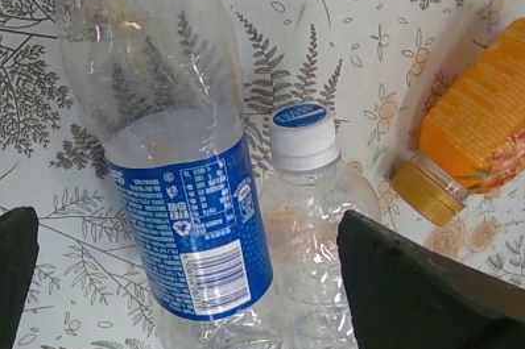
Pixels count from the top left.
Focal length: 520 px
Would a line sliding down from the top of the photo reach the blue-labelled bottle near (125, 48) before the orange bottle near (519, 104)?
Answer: Yes
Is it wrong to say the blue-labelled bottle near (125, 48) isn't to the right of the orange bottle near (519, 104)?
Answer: No
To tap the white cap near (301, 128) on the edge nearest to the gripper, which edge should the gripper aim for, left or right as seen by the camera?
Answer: Left
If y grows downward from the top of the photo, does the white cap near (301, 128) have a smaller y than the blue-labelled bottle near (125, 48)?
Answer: No
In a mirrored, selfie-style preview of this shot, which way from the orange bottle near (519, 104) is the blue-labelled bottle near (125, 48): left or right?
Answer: Right
